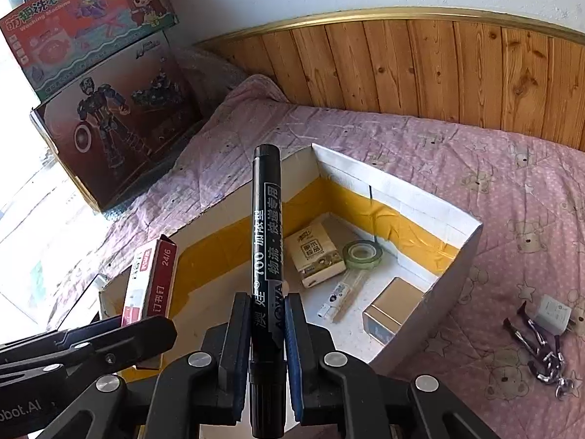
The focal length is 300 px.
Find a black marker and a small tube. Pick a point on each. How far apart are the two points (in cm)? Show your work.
Black marker: pixel (266, 254), depth ≈ 12.6 cm
Small tube: pixel (341, 293), depth ≈ 31.7 cm
Offset across the image ≈ 10.5 cm
Depth offset = 31.7 - 12.6 = 19.1 cm
Distance = √(offset across the image² + depth offset²) = √(10.5² + 19.1²) = 21.8 cm
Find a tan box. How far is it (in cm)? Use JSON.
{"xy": [393, 308], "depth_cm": 24.9}
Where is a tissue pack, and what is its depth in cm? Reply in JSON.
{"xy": [315, 259], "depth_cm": 34.5}
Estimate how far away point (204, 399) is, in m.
0.068
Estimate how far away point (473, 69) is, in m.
0.391
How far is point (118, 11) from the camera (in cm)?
60.0
